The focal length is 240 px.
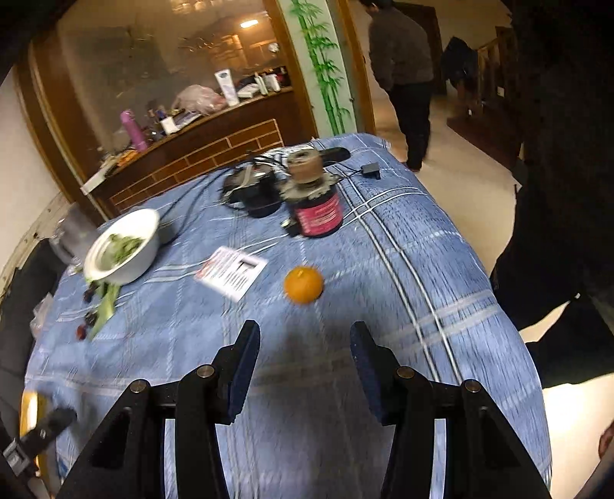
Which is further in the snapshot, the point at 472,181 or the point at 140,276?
the point at 472,181

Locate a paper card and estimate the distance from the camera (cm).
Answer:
(232, 271), 25.7 cm

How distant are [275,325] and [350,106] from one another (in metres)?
1.074

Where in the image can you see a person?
(403, 73)

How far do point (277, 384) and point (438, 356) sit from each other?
0.122 m

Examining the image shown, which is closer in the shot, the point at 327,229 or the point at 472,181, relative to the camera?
the point at 327,229

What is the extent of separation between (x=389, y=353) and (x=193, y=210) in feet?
1.284

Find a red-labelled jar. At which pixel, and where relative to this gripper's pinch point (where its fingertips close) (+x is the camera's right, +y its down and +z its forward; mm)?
(316, 204), offset (12, -97, 99)

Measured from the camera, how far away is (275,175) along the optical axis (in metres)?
0.297

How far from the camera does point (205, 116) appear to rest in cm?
73.9

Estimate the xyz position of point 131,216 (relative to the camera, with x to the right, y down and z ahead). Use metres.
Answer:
(-0.305, -0.085, 0.330)

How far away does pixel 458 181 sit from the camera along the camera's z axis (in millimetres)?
1402

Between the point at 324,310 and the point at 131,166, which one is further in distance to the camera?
the point at 131,166

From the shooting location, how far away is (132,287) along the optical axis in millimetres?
285

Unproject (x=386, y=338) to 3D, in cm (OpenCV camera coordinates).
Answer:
(6.2, 5.5, 16.3)

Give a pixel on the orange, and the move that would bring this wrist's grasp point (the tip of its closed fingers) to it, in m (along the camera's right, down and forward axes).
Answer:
[303,285], offset (-0.001, -0.019, 0.067)

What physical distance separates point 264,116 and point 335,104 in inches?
13.80

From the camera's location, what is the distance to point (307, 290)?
196 millimetres

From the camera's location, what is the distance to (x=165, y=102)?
778mm

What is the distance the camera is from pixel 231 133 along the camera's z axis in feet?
2.630

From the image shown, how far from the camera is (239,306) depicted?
224mm
